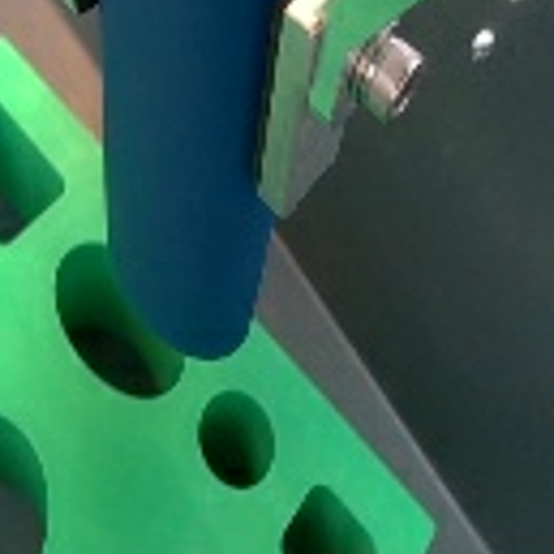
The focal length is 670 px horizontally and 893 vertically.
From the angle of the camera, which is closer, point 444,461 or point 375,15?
point 375,15

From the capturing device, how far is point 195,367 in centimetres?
24.2

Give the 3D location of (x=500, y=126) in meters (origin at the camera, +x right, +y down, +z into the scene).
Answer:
(0.082, -0.043, 0.263)

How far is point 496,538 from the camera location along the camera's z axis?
299 mm

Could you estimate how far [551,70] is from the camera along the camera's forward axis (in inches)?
9.74

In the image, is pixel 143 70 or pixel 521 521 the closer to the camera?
pixel 143 70

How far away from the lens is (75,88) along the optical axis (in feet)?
1.12

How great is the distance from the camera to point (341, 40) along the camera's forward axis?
0.11 m

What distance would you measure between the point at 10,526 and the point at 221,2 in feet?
0.62

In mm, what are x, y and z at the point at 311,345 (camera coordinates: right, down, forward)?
(15, 23, 318)

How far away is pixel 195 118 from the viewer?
5.36 inches

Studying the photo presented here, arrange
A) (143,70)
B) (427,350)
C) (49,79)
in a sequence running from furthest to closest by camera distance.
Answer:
(49,79) > (427,350) > (143,70)

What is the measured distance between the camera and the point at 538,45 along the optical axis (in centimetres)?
24.8

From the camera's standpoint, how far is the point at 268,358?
0.826ft

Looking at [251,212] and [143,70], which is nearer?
[143,70]

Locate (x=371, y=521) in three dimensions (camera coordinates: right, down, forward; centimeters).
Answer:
(3.0, 6.1, 23.8)

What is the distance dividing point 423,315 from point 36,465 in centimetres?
16.5

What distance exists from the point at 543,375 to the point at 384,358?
66mm

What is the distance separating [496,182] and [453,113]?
0.03 metres

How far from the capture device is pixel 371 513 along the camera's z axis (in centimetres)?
24.0

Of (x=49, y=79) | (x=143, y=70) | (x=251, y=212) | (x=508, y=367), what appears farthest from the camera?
(x=49, y=79)

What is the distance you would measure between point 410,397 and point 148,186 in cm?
18.8

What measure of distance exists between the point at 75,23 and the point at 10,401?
0.661 ft
